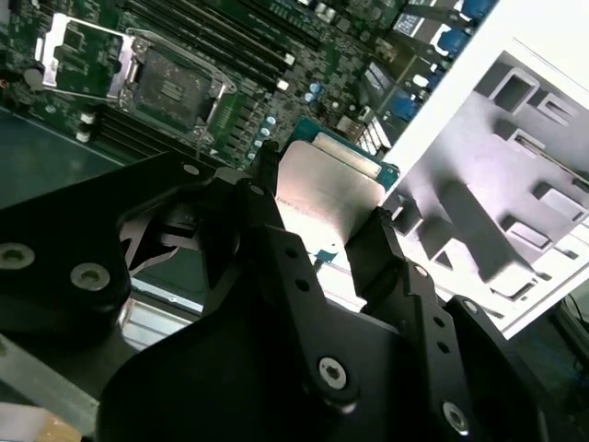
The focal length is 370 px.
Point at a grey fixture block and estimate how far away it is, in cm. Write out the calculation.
Position in the image: (506, 85)
Endpoints: (496, 104), (520, 69)
Span in pixels = sqrt((520 - 496)**2 + (104 - 69)**2) = 42 px
True span ~ 3.8 cm
Distance = focal length * true span / span in pixels = 370 * 3.8 / 42 = 33.5 cm
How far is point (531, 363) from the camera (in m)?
1.789
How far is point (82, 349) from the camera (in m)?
0.060
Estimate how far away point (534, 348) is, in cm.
172.6
